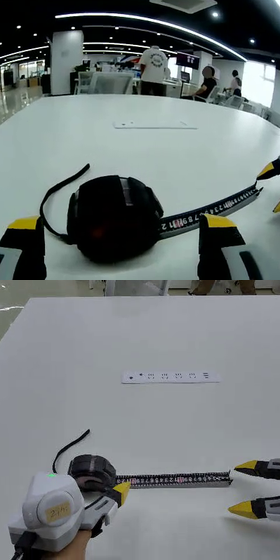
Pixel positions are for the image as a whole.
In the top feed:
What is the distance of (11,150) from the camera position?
9.98 inches

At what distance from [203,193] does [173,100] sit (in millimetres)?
876

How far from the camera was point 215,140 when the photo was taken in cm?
43.7

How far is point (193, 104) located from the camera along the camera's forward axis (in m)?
0.94

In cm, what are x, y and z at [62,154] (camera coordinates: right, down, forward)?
(-15.9, 2.8, 27.6)

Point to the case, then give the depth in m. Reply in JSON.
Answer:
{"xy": [115, 217], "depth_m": 0.093}

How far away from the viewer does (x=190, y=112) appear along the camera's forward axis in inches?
28.81

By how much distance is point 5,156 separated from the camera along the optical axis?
22.9 cm

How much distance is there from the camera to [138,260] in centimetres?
11.9

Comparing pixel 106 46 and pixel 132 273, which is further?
pixel 106 46

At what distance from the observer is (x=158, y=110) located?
666 mm

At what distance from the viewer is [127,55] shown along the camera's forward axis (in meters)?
5.70

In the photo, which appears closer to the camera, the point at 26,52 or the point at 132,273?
the point at 132,273

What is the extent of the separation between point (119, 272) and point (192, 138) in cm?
38.5

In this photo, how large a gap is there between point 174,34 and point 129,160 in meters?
5.95

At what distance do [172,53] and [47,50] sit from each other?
5.30m

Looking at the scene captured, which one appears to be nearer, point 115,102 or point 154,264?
point 154,264

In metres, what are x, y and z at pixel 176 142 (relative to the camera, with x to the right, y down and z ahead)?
(0.095, 0.007, 0.383)
